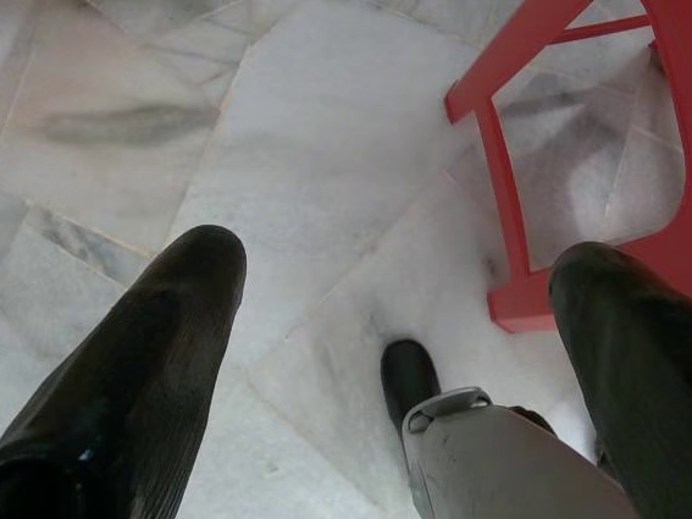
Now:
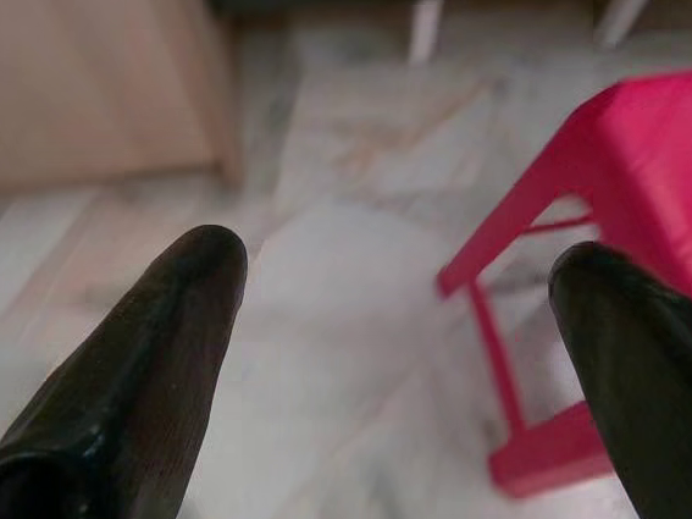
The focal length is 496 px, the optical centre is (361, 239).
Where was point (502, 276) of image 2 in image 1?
[522, 94]
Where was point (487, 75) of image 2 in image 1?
out of view
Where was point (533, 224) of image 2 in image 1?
[567, 29]
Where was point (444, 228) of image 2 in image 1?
[458, 34]
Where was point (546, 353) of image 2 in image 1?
[565, 182]
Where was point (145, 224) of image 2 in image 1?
[103, 34]
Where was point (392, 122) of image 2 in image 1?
out of view
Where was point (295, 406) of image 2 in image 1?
[288, 240]
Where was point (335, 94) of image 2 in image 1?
out of view
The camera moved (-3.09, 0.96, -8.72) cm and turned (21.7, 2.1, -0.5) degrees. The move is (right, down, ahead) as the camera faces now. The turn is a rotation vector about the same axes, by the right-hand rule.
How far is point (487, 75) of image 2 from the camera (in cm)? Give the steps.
In image 1: out of view, so can't triangulate
Depth: about 100.9 cm
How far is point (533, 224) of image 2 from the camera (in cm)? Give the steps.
In image 1: (567, 29)
Lens distortion: small
Corrected for the turn = (567, 29) rotated by (-21.7, -2.1, 0.5) degrees = (532, 231)
Disparity in y = 231 - 224 = 7 px, too small to triangulate
Depth: about 51.7 cm
